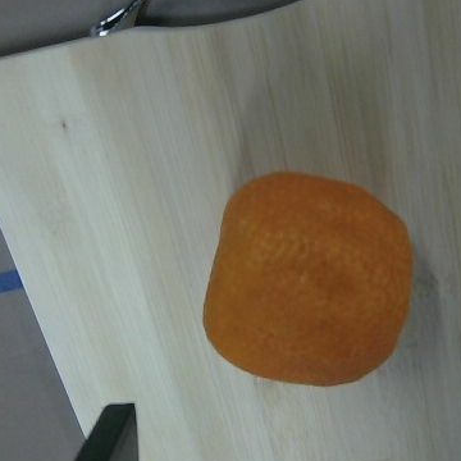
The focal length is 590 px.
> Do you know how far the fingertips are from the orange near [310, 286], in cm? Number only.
3.9
